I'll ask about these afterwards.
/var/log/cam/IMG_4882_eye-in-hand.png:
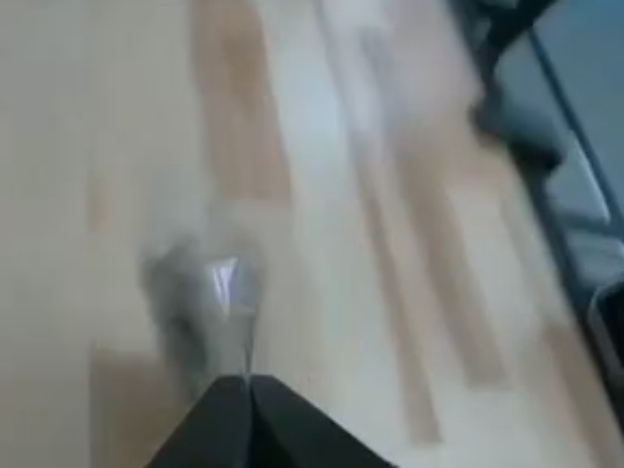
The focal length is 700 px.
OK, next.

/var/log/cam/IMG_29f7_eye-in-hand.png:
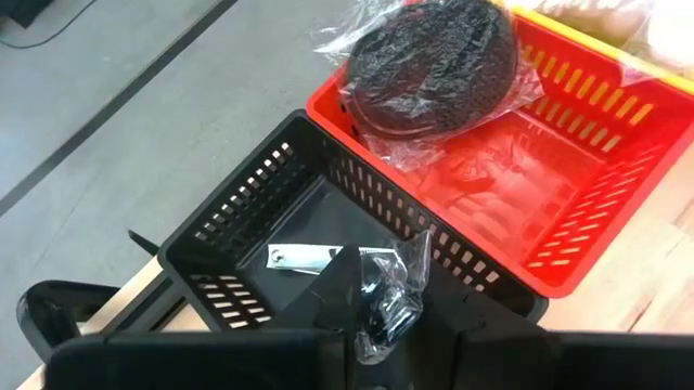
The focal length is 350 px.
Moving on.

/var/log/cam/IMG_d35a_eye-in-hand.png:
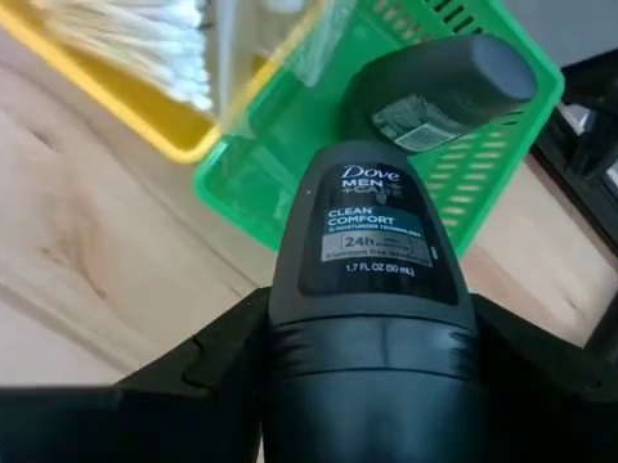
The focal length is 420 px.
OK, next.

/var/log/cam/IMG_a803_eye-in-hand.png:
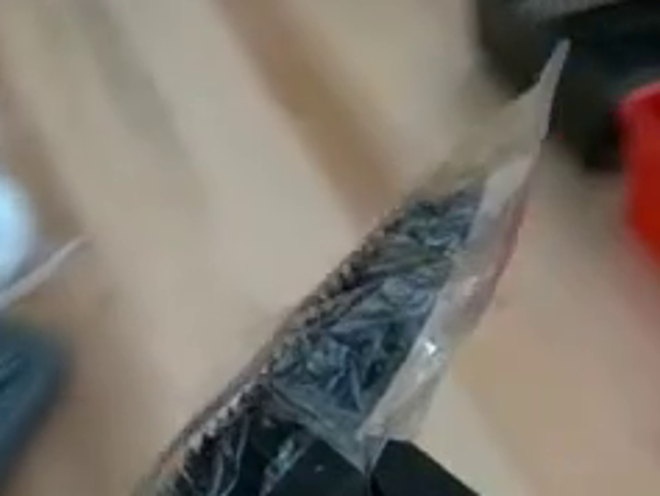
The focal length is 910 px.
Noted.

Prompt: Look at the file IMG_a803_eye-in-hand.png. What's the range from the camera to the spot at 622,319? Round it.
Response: about 33cm

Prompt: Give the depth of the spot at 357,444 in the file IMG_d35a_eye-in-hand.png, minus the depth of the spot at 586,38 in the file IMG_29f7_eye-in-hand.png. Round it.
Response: -10cm

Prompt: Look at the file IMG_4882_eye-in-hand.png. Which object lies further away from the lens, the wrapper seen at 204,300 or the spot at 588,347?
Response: the spot at 588,347

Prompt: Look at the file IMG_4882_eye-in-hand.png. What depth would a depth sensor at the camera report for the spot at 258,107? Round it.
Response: about 33cm

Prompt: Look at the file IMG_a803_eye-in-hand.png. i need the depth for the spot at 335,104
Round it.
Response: about 40cm

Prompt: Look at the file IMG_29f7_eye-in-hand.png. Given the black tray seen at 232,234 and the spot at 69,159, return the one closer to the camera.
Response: the black tray seen at 232,234

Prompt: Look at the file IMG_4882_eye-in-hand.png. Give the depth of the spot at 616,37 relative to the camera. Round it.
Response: about 265cm

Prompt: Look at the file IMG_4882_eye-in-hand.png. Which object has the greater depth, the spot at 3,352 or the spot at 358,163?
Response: the spot at 358,163

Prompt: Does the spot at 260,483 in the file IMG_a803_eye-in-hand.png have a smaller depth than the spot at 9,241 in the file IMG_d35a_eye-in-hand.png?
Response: yes

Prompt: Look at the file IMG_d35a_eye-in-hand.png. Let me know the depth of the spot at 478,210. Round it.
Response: about 19cm

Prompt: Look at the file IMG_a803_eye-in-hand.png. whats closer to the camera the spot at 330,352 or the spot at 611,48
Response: the spot at 330,352

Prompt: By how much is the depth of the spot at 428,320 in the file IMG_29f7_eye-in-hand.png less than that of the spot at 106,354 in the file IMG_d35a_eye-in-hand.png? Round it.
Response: 13cm

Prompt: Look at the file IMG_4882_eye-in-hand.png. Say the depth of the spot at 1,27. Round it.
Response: about 27cm

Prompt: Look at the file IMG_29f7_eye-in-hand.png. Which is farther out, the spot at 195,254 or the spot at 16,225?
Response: the spot at 16,225

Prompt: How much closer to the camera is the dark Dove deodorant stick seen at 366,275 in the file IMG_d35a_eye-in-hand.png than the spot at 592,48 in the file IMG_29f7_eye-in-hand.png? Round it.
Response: 8cm

